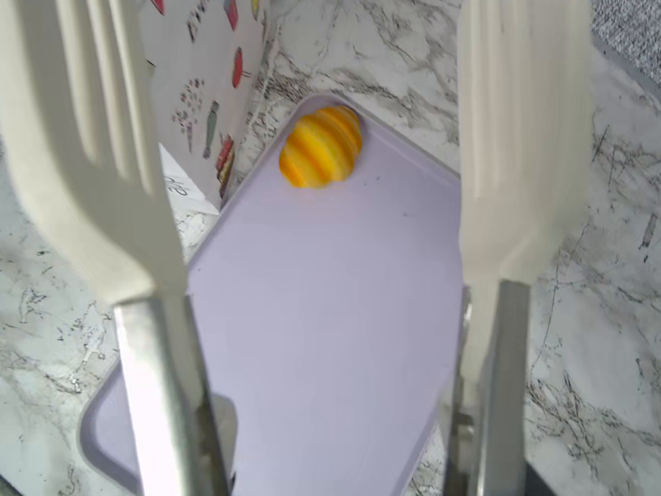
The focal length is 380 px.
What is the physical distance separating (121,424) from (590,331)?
456mm

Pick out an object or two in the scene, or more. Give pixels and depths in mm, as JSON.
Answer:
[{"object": "lilac tray", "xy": [327, 322], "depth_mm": 369}]

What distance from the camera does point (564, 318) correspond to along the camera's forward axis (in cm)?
38.9

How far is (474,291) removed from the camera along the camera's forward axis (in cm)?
7.1

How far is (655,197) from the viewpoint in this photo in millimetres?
416

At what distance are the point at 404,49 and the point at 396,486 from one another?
1.370ft

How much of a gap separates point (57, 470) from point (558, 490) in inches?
17.60

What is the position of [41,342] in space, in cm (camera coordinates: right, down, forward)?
(-25.2, 7.6, 35.8)

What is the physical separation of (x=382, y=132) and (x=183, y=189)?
0.674 feet

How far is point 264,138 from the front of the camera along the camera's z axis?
15.62 inches

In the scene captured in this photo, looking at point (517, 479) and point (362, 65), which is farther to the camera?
point (362, 65)

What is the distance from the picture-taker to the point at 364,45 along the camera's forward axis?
41.8 centimetres

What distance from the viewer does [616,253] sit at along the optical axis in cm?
40.3

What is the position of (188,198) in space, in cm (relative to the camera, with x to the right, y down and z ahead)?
(-12.2, -4.2, 34.0)

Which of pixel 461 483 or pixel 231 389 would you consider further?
pixel 231 389

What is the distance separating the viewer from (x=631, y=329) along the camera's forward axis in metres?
0.392

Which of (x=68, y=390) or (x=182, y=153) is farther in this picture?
(x=68, y=390)

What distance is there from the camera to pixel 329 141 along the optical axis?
0.347m
